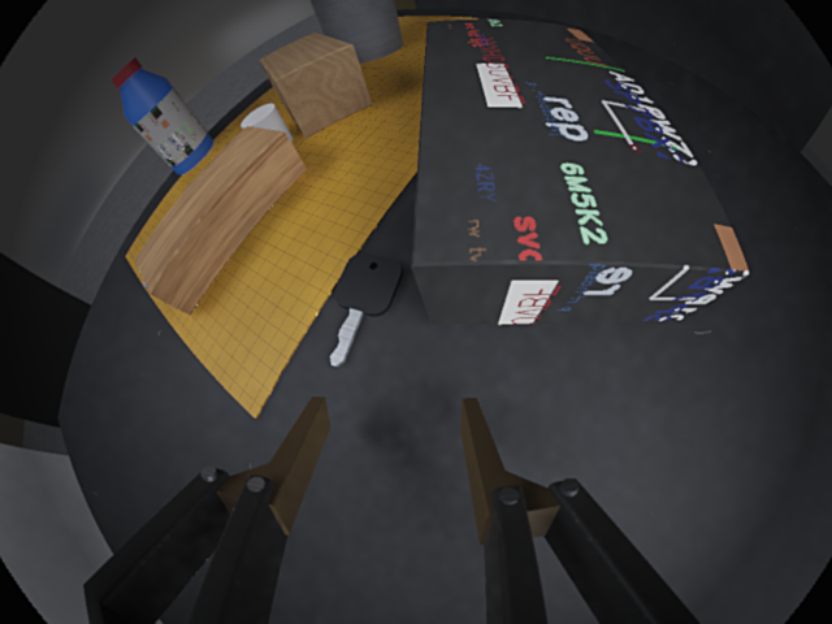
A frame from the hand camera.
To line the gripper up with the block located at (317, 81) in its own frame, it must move 16.9 cm up.
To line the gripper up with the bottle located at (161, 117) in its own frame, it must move 18.4 cm up.
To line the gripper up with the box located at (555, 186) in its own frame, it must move 7.8 cm up.
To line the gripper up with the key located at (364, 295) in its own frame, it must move 3.3 cm up.
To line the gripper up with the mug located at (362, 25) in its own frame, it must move 27.2 cm up.
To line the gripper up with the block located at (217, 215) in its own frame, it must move 7.6 cm up.
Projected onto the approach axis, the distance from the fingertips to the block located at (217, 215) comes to 5.8 cm.
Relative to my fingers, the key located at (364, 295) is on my left.
